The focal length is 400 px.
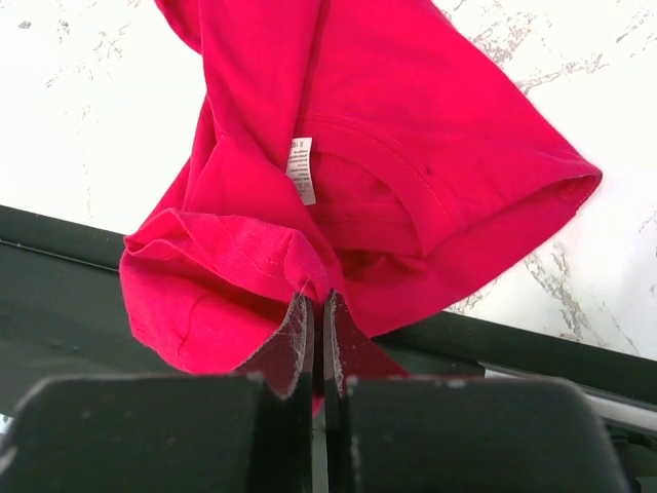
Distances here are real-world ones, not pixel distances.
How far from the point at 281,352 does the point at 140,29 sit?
29.6cm

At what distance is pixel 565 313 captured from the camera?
8.85 inches

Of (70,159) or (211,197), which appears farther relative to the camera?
(70,159)

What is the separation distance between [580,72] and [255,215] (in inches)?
8.10

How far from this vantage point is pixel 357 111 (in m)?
0.243

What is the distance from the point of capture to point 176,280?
7.69 inches

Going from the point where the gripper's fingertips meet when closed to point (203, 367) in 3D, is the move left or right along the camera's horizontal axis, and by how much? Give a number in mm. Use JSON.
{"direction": "left", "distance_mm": 54}

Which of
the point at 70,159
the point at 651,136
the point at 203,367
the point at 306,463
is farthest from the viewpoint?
the point at 70,159

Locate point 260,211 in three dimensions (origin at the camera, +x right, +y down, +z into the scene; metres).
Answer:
(-0.036, -0.020, 0.220)

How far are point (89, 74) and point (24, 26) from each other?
0.074 metres

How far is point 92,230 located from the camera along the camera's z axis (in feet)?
0.933

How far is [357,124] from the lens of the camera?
23.9 centimetres

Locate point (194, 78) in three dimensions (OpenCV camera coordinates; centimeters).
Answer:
(-9.2, -11.7, 27.7)

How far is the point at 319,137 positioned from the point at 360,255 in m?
0.075

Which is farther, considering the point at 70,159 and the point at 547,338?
the point at 70,159

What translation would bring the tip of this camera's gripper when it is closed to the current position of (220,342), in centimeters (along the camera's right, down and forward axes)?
(-4.5, 2.2, 2.9)

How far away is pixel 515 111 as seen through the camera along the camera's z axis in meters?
0.225

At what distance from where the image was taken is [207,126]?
254 mm

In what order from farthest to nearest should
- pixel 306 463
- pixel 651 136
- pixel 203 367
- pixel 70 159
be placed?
1. pixel 70 159
2. pixel 651 136
3. pixel 203 367
4. pixel 306 463

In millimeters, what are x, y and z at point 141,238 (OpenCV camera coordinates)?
(-93, -4, 201)

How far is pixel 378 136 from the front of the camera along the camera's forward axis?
23.5 centimetres

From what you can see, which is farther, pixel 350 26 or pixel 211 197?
pixel 350 26

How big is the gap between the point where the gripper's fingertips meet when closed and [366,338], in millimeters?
51

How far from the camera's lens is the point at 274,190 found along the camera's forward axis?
221mm

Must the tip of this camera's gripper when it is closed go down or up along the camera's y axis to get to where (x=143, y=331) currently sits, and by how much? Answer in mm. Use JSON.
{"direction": "down", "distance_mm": 22}

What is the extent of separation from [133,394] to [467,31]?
10.89 inches

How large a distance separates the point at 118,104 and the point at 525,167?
0.274 metres
